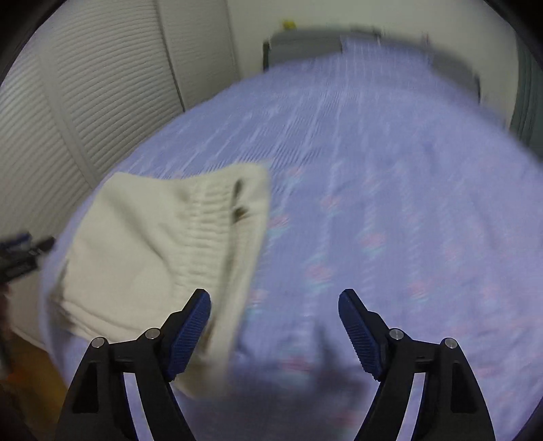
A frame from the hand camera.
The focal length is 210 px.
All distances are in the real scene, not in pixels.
> Now find how far the spot at (128,308) is from the spot at (312,208).
21.6 cm
> In this image, which is closer: the spot at (334,174) or the spot at (249,73)?
the spot at (334,174)
> camera to the spot at (128,308) distance pls
15.4 cm
> Now find how far the spot at (402,286) is from the spot at (452,255).
7.0 cm
> How far from the camera would you say the spot at (402,286) is?
14.6 cm
